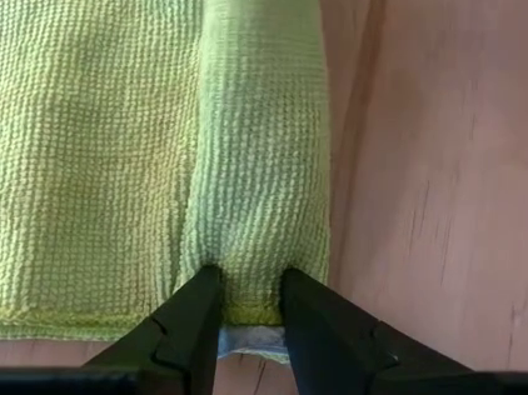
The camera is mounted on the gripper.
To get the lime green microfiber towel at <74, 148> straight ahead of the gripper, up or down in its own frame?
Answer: Shift up.
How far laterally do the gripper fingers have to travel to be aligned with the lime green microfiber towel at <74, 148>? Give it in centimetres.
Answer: 5.0 centimetres to the left, roughly.
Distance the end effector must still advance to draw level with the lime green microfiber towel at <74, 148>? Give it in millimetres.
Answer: I'd say 13 millimetres.
